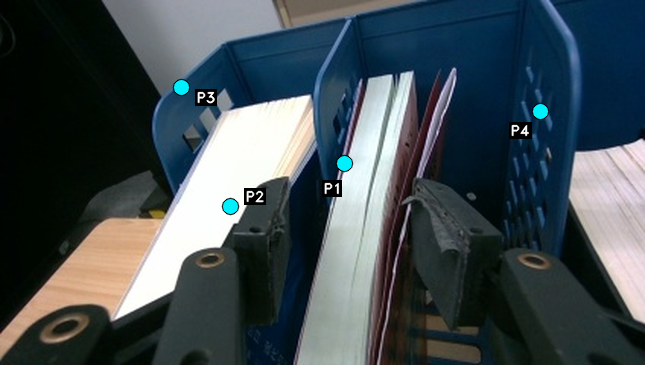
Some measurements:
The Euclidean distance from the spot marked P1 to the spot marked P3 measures 100 mm.
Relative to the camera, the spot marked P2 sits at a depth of 132 mm.
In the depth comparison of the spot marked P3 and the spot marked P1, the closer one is the spot marked P1.
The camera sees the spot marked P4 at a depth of 131 mm.
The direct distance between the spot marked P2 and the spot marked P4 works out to 130 mm.
